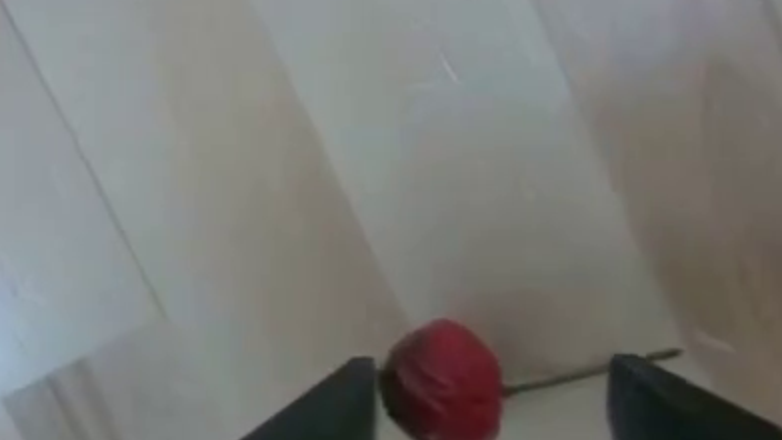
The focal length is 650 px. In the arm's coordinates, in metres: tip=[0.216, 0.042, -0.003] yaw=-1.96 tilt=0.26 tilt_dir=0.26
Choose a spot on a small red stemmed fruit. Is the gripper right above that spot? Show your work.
Small red stemmed fruit: at (443, 387)
Spot straight below the gripper: (494, 377)
Error right in the picture ≈ -0.009 m
Error up in the picture ≈ 0.000 m
Picture right, in the arm's axes = (cos(yaw), sin(yaw)) = (cos(-1.96), sin(-1.96)) = (-0.379, -0.925)
Picture up, in the arm's axes = (-sin(yaw), cos(yaw)) = (0.925, -0.379)
Move = error right × picture right + error up × picture up = -0.009 × (-0.379, -0.925) + 0.000 × (0.925, -0.379) = (0.003, 0.008) m
Goal = tip + move = (0.216, 0.042) + (0.003, 0.008) = (0.219, 0.050) m
Distance to move = √(0.003² + 0.008²) = 0.009 m
Lined up (within 0.02 m)? 0.009 < 0.02, so yes
